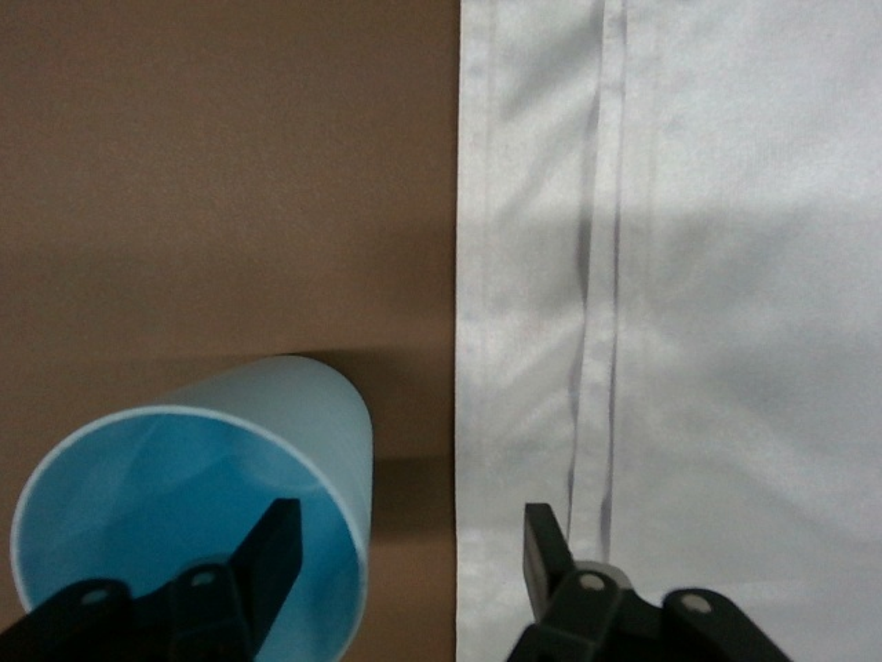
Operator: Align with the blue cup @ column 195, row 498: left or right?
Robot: Left
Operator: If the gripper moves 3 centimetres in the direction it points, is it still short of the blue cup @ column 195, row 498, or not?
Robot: No
